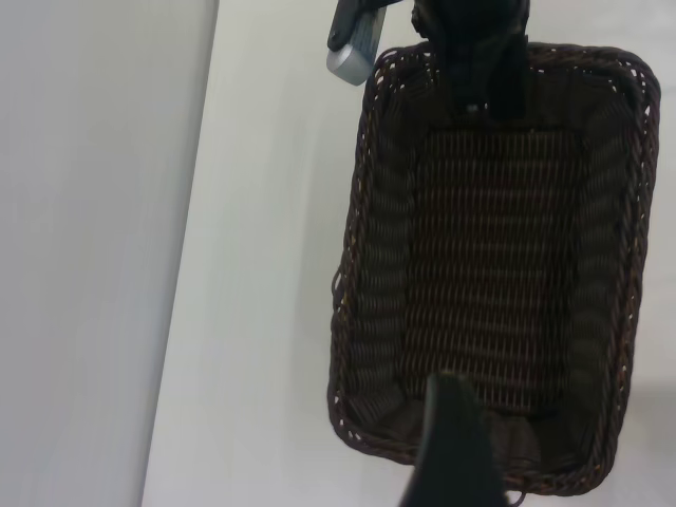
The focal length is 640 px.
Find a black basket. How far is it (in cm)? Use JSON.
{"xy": [496, 265], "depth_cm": 55.8}
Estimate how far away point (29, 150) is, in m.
0.50
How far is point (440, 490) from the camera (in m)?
0.08
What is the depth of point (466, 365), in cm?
55.7
